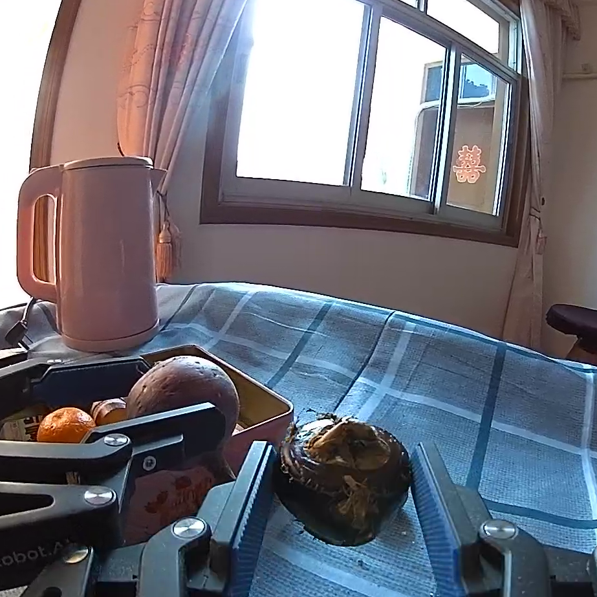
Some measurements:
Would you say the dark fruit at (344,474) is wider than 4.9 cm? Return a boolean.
False
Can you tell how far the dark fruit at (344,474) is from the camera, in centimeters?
10.7 cm
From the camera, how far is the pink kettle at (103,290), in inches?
15.9 in
